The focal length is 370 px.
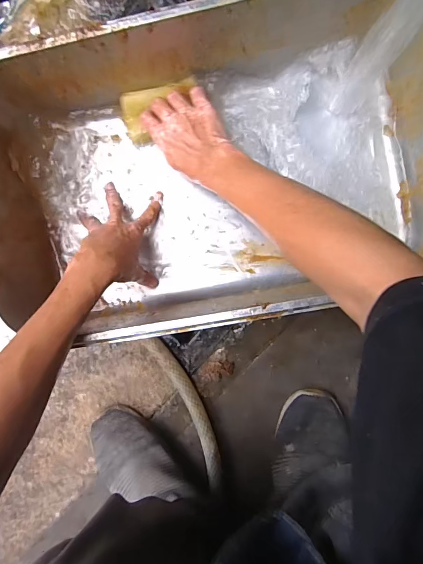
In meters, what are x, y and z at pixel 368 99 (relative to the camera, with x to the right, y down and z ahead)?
(0.196, -0.231, 0.480)

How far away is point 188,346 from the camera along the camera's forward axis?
0.543 metres

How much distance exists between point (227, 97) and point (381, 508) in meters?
0.470

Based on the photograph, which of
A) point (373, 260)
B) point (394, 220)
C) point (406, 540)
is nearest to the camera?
point (406, 540)

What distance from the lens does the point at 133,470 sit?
0.504m

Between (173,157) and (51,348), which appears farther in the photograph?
(173,157)

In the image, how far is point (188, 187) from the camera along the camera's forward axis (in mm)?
513

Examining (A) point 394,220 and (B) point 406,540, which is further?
(A) point 394,220

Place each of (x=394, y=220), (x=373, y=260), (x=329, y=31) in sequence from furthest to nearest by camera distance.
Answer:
(x=394, y=220) > (x=329, y=31) > (x=373, y=260)

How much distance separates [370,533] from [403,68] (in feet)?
1.570

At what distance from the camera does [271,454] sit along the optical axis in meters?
0.536

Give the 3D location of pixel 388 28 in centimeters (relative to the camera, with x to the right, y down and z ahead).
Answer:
(15.8, -23.0, 34.3)

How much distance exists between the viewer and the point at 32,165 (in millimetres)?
478

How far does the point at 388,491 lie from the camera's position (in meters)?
0.193

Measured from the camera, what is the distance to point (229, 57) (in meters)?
0.447

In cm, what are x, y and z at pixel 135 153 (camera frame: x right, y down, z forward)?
(-10.8, -17.9, 51.1)

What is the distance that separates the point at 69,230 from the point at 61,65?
201 mm

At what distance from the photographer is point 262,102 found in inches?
19.36

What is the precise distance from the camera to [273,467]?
0.526 meters

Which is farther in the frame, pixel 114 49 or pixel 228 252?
pixel 228 252

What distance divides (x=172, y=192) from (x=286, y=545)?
0.411 m

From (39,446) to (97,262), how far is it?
0.353 metres

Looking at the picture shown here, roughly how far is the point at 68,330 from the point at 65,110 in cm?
31.0
